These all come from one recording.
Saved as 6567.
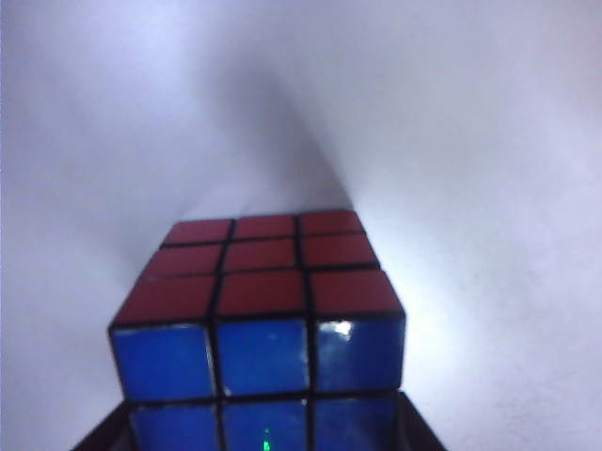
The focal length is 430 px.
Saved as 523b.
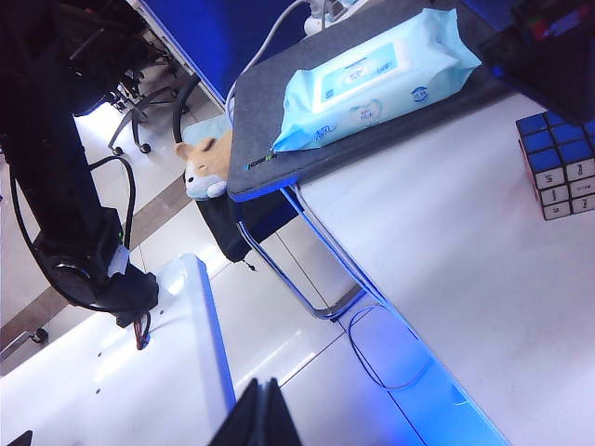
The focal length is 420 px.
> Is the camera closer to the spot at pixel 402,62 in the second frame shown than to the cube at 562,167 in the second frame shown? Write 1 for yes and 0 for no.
0
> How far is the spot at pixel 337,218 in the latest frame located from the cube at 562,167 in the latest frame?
21.5 cm
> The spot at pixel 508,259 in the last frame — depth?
32.8 cm
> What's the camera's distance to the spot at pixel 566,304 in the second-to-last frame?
15.6 cm
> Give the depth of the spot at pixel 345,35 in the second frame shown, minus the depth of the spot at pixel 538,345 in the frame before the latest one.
45.1 cm
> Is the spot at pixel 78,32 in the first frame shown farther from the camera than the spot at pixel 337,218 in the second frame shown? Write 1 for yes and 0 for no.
0
